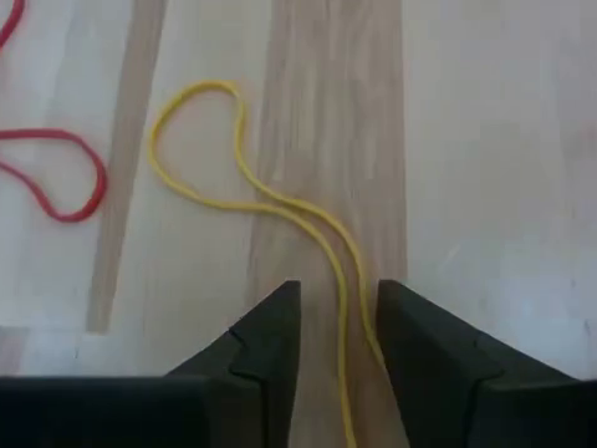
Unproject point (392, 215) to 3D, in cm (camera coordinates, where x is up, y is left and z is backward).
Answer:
(0.2, -2.5, -10.8)

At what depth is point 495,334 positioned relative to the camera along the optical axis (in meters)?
0.097

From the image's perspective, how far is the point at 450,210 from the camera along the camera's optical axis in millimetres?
105

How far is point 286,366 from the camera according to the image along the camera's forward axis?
76 mm

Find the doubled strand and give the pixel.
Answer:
[341, 286]

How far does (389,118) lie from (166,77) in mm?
76

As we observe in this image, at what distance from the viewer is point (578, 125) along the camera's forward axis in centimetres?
10.6

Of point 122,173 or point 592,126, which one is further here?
point 122,173

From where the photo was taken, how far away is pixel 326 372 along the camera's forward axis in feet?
0.331

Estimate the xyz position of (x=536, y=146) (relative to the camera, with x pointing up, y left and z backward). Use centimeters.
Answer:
(2.1, -6.4, -10.7)

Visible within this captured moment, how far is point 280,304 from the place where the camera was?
88 mm

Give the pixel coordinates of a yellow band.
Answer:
[229, 168]

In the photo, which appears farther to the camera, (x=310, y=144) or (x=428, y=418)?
(x=310, y=144)

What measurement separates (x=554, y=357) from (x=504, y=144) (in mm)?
55

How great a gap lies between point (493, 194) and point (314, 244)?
0.161 ft

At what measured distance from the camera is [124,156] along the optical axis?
0.427 feet

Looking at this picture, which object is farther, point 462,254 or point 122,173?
point 122,173

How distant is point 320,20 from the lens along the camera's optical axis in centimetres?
13.0
